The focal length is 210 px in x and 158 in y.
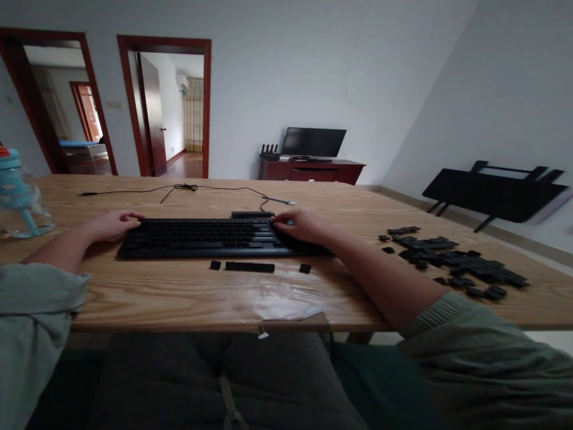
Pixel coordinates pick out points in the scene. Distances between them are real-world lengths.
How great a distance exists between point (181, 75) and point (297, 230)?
18.178 feet

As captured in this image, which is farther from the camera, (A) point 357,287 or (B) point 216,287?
(A) point 357,287

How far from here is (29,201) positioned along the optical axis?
0.852 feet

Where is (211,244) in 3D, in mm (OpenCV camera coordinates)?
(-139, 75, 371)

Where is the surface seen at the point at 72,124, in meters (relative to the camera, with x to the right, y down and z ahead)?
(-5.630, -3.236, 3.991)

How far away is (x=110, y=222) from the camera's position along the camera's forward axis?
29.6 centimetres

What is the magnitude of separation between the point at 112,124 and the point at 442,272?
2.928 m

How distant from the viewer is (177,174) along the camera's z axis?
14.334 feet

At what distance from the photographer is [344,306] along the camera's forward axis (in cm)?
32.9

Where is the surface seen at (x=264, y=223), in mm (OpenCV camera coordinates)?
(-49, 26, 471)

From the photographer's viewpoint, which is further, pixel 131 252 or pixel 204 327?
pixel 131 252

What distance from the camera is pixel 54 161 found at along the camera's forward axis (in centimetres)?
192.4

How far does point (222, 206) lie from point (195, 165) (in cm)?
578.4

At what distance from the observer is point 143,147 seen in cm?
214.3

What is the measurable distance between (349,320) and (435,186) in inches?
115.58

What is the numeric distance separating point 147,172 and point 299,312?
2994 mm

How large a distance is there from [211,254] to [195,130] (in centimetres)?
671.8

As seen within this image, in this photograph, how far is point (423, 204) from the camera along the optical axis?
2.919 metres

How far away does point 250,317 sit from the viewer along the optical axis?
270 mm

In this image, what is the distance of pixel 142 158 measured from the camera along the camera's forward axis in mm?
2213
